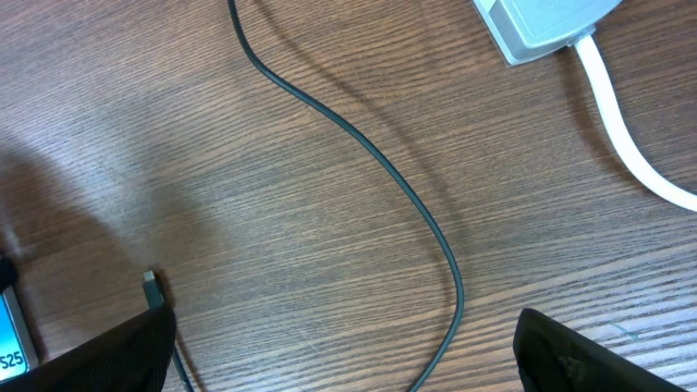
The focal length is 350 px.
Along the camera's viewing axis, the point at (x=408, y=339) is 20.2 cm out.
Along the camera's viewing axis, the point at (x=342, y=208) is 20.6 cm out.
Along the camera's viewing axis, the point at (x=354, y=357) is 20.7 cm out.
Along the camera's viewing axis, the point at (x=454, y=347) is 19.9 cm out.
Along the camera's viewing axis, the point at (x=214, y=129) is 21.5 cm out.
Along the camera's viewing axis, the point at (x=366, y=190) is 20.3 cm out.
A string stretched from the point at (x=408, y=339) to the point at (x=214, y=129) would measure 17.0 cm.
